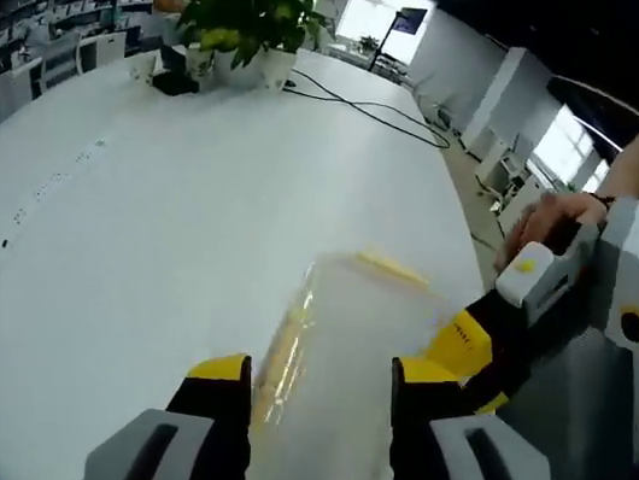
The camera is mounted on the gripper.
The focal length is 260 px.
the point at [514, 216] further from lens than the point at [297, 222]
yes
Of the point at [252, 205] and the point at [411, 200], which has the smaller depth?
point at [252, 205]
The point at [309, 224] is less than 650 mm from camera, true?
yes
